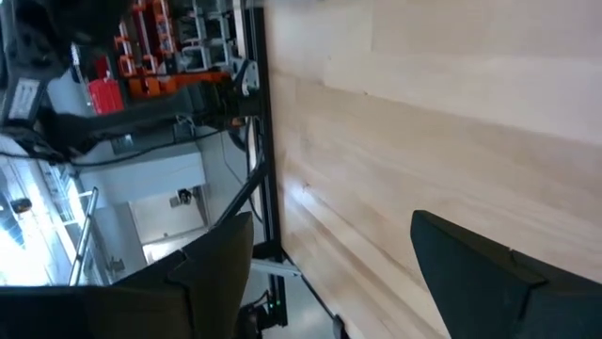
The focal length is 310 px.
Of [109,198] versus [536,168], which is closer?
[536,168]

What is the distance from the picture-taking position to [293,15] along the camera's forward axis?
468 millimetres

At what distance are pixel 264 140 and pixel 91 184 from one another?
5274 mm

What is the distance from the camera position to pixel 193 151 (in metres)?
5.39

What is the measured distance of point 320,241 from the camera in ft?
1.85

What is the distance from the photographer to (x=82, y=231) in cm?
453.4

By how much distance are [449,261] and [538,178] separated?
17.8cm

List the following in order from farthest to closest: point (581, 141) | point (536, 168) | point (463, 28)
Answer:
point (463, 28) > point (536, 168) > point (581, 141)

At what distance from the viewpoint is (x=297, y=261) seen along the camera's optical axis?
712 mm

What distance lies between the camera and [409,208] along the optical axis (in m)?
0.33

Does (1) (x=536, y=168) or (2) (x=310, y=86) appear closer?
(1) (x=536, y=168)

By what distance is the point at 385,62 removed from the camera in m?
0.31

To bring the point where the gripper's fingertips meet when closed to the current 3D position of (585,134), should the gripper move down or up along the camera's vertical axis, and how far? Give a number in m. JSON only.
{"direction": "up", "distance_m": 0.041}

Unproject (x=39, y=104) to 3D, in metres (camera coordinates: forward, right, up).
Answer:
(0.406, -0.356, 0.091)

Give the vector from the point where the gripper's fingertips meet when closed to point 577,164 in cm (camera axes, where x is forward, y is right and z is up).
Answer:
(7.8, 16.1, 2.3)

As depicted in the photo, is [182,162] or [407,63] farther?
[182,162]

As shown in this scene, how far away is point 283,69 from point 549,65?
42.1 cm

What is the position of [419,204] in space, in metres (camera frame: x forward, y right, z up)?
(0.316, 0.122, -0.034)

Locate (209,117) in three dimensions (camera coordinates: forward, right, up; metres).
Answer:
(0.577, -0.177, 0.105)

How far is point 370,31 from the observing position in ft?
1.06

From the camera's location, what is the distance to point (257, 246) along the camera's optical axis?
2.499 ft

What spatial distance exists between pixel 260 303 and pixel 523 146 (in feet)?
2.75

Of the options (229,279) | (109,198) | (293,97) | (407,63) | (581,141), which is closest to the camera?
(229,279)

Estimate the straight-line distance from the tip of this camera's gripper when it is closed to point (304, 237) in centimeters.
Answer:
53.7

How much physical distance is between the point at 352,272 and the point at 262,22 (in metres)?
0.47

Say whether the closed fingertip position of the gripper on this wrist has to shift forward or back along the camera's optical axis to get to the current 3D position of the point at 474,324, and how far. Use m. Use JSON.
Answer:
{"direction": "back", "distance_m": 0.036}

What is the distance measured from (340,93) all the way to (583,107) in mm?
257
